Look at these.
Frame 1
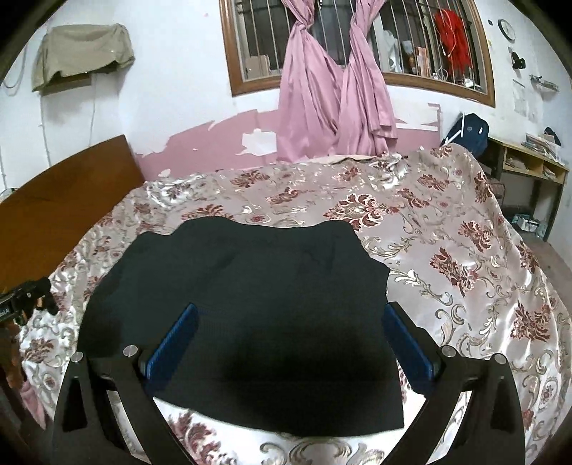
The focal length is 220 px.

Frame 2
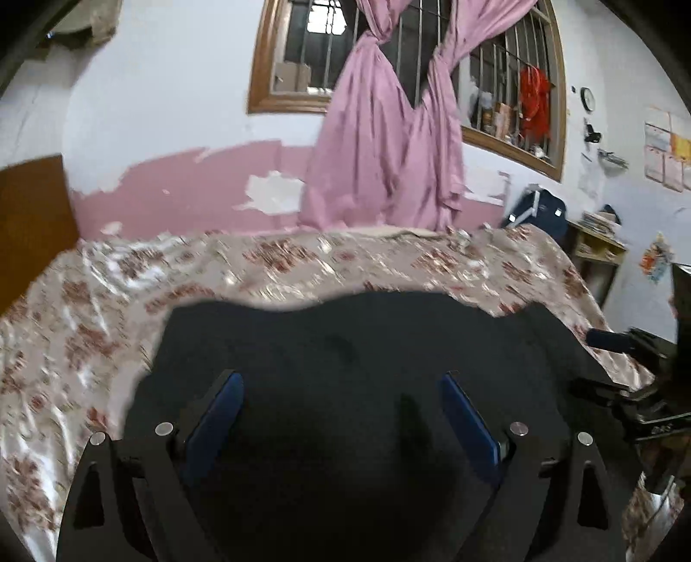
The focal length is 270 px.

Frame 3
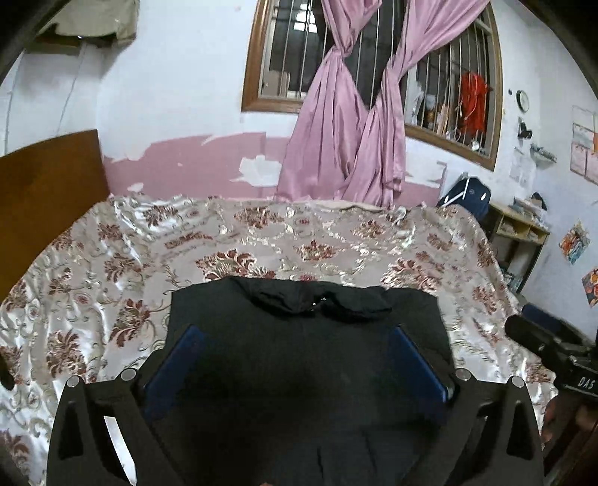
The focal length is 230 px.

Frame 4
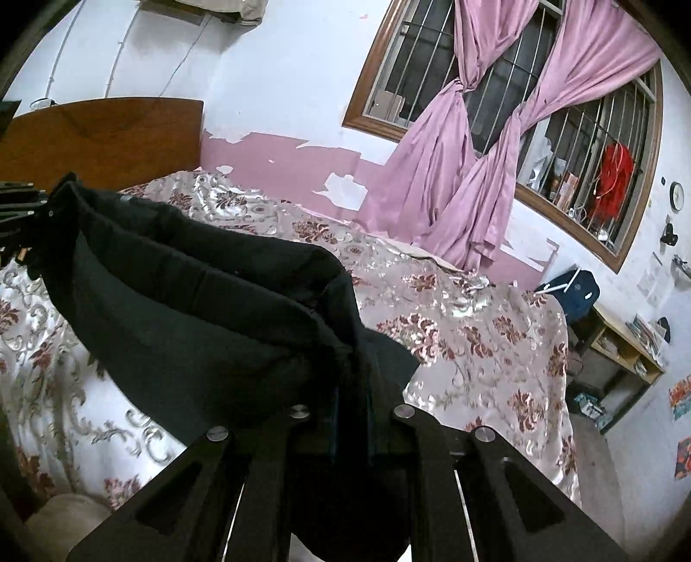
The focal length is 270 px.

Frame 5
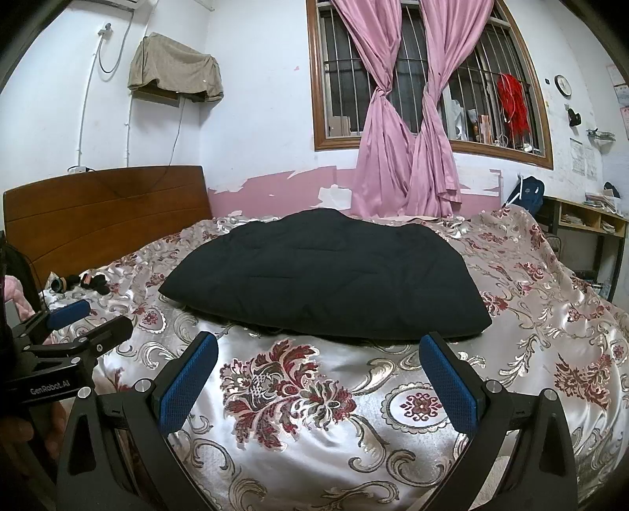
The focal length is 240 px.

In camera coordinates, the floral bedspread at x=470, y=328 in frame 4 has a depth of 834 millimetres.
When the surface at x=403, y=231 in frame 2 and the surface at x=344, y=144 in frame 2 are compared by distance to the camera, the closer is the surface at x=344, y=144 in frame 2.
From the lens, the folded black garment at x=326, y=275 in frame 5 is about 341 millimetres away.
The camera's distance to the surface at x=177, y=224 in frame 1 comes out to 680 millimetres.
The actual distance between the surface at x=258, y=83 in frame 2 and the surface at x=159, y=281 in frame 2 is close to 754 millimetres.
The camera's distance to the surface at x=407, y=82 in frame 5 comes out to 1206 millimetres.
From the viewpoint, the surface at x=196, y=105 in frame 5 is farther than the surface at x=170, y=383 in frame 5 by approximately 1341 millimetres.
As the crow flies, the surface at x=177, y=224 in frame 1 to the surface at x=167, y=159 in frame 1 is 953 millimetres.
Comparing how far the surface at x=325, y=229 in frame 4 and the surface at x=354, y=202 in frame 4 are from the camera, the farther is the surface at x=354, y=202 in frame 4.
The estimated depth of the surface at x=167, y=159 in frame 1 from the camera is 1321 millimetres.
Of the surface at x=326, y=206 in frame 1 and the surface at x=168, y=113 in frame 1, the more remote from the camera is the surface at x=168, y=113 in frame 1.
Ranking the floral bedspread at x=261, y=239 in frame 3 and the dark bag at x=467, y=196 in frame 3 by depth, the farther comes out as the dark bag.
